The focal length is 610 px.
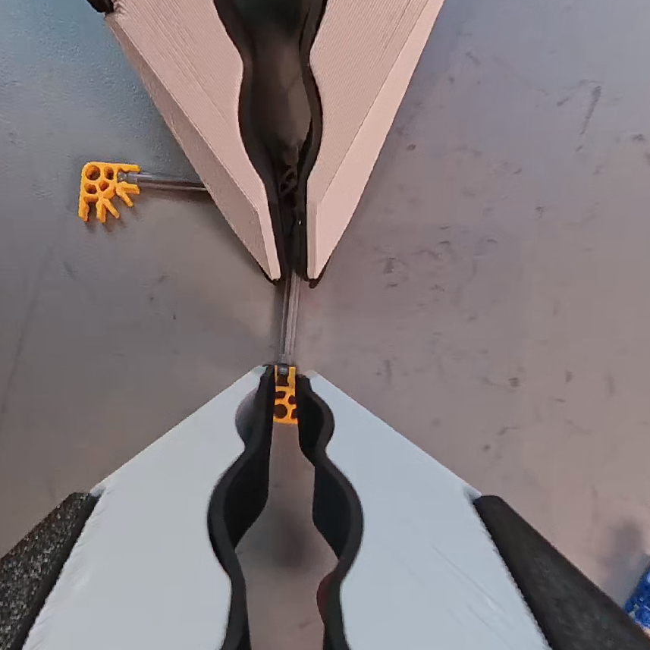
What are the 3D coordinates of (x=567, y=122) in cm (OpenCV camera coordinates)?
(6.2, -4.9, 17.6)

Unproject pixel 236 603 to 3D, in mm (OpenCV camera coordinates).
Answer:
(-11, 36, 72)

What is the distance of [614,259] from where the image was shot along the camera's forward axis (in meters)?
0.17

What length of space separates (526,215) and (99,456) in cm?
12.8

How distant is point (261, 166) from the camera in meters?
0.14

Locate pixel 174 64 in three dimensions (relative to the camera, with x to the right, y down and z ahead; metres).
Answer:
(-0.029, -0.047, 0.127)

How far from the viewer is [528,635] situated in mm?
70

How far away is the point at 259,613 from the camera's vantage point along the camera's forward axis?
0.480 feet

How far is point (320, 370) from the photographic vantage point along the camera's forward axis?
6.30 inches

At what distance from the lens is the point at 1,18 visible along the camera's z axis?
174 millimetres

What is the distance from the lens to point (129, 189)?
165mm

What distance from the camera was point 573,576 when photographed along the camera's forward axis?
0.08 meters

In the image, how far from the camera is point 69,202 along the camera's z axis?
0.544 ft
